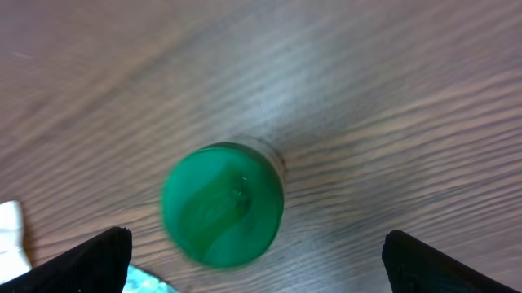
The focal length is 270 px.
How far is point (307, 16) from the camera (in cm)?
20.5
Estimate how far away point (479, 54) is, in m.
0.192
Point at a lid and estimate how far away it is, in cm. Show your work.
Position in the image: (222, 203)
Edges: (162, 205), (282, 205)
Size in pixels = 282 - 162 = 120 px
True size ≈ 6.1 cm
Depth = focal length * true size / size in pixels = 270 * 6.1 / 120 = 13.7 cm
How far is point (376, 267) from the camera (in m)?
0.212
